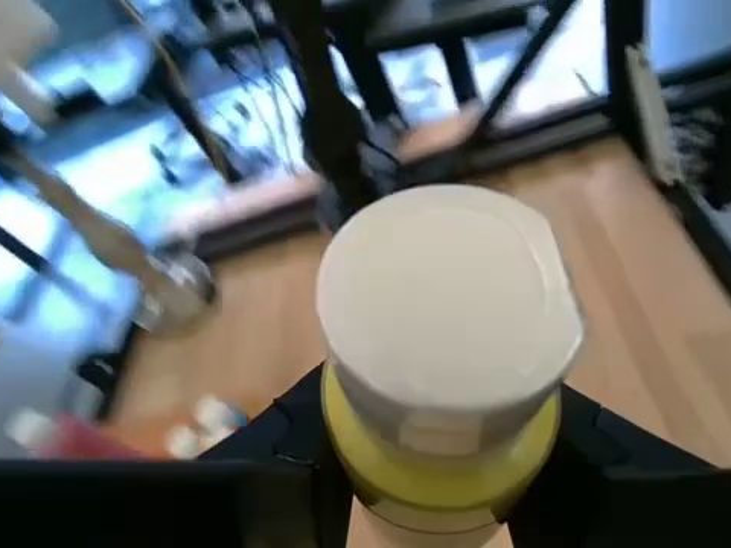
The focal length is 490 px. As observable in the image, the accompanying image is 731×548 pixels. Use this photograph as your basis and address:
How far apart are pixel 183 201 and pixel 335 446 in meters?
2.927

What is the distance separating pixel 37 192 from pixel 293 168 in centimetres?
39.2

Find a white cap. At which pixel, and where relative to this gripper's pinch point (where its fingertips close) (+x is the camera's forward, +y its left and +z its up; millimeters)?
(440, 358), offset (-60, 4, 12)

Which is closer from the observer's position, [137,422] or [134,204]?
[137,422]

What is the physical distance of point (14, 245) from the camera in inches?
111.12

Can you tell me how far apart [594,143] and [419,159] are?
0.235m

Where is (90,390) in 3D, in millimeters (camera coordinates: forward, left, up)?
(689, 384, -163)

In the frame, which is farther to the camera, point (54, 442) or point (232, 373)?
point (232, 373)

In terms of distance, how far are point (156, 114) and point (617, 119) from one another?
3.414 m

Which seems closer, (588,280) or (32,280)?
(588,280)

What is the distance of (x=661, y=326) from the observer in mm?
450

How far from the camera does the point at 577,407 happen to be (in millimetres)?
74

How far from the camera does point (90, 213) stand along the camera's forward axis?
607mm

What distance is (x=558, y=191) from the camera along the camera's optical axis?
605 mm

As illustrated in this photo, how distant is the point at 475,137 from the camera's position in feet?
2.153

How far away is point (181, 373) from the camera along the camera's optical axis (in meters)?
0.651

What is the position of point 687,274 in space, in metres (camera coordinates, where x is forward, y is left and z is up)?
(0.472, -0.314, -0.001)

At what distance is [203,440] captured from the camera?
443 millimetres
